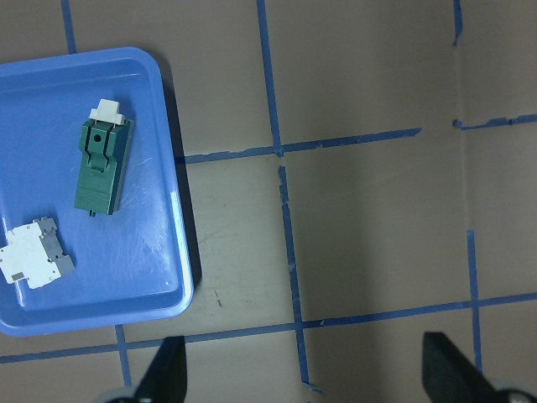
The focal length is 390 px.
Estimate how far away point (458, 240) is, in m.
0.518
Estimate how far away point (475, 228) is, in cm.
51.6
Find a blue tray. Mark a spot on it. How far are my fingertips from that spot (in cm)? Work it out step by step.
Where the fingertips would meet: at (300, 342), depth ≈ 16.0 cm
Blue tray: at (131, 276), depth ≈ 51.3 cm
Ahead = object depth − fingertip depth = 51.3 − 16.0 = 35.3 cm
Right of the fingertips ≈ -19.8 cm
Down from the fingertips ≈ 4.2 cm
Straight-line distance = √(ahead² + right² + down²) = √(35.3² + (-19.8)² + 4.2²) = 40.7 cm
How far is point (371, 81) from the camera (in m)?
0.493
